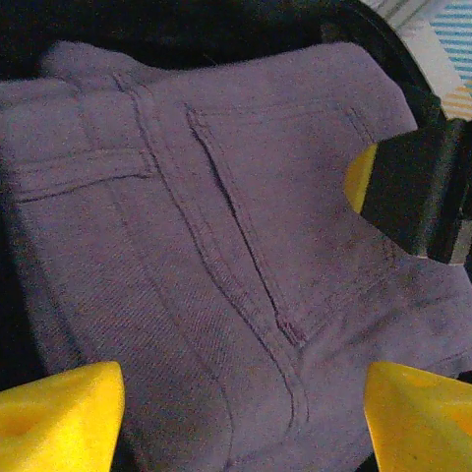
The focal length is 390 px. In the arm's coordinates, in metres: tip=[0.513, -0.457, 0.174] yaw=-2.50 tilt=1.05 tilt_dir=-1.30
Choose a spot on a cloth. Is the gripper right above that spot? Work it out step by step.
Cloth: at (227, 245)
Where the gripper would land: (170, 399)
Error right in the image ≈ 0.025 m
Error up in the image ≈ 0.066 m
Image right, in the arm's axes = (cos(yaw), sin(yaw)) = (cos(-2.50), sin(-2.50)) = (-0.801, -0.598)
Image up, in the arm's axes = (-sin(yaw), cos(yaw)) = (0.598, -0.801)
Move = error right × image right + error up × image up = 0.025 × (-0.801, -0.598) + 0.066 × (0.598, -0.801) = (0.019, -0.068) m
Goal = tip + move = (0.513, -0.457) + (0.019, -0.068) = (0.532, -0.525) m
Length of the move = √(0.019² + (-0.068)²) = 0.071 m
Lined up (within 0.02 m)? 0.071 ≥ 0.02, so no
